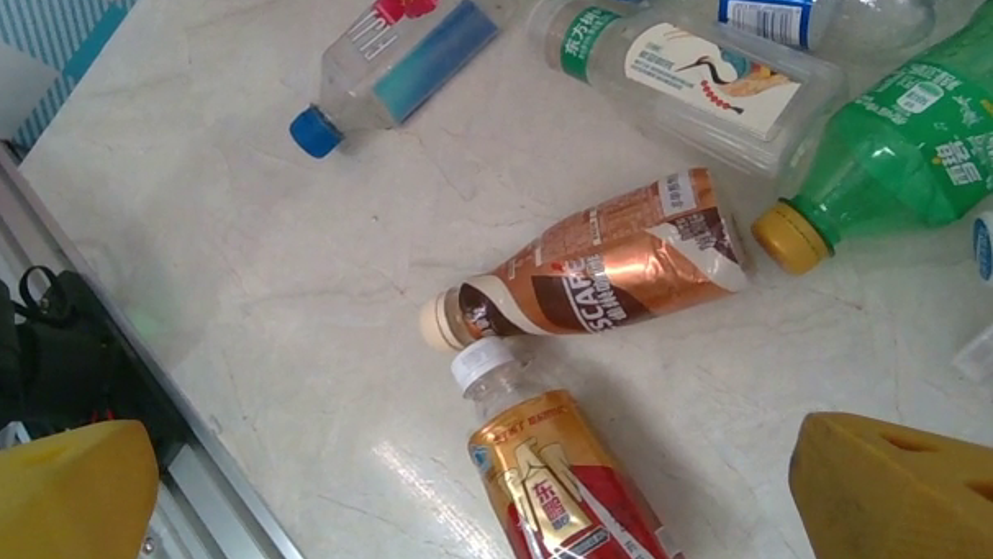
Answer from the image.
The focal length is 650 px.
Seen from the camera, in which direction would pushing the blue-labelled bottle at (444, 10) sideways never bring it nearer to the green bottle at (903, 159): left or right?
left
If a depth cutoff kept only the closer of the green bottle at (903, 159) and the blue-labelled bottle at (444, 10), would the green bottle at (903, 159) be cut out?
no
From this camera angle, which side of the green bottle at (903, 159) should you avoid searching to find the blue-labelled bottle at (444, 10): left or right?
right
